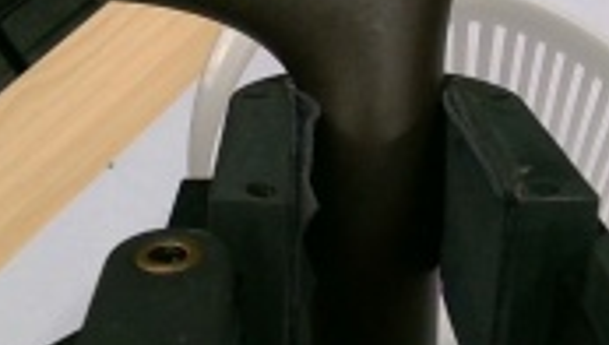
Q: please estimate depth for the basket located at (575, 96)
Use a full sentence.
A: The distance from the camera to the basket located at (575, 96) is 22.8 cm.
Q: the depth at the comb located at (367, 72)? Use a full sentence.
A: In this image, the depth of the comb located at (367, 72) is roughly 9.8 cm.
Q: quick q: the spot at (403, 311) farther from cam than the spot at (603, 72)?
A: no
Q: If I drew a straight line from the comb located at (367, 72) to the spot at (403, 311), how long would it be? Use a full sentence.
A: The Euclidean distance from the comb located at (367, 72) to the spot at (403, 311) measures 3.2 cm.
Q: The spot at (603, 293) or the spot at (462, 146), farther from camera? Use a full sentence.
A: Of the spot at (603, 293) and the spot at (462, 146), the camera is farther from the spot at (462, 146).
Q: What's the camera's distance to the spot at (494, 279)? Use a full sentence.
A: In this image, the depth of the spot at (494, 279) is roughly 8.2 cm.
